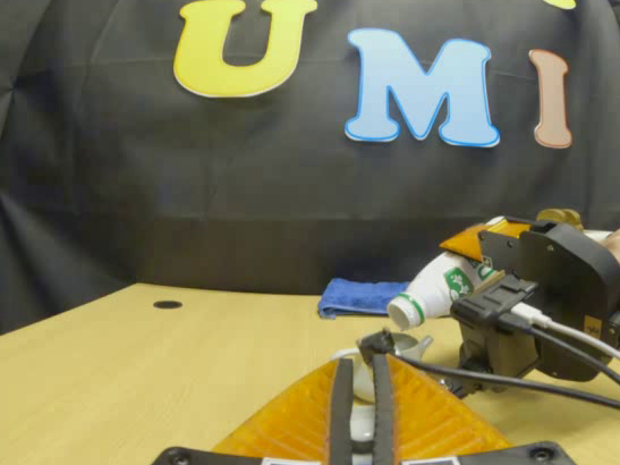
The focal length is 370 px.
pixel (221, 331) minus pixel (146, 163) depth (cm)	-22
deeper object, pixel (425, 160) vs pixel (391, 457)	pixel (425, 160)
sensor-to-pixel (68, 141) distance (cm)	76
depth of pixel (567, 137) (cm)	77
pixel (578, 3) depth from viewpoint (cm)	73
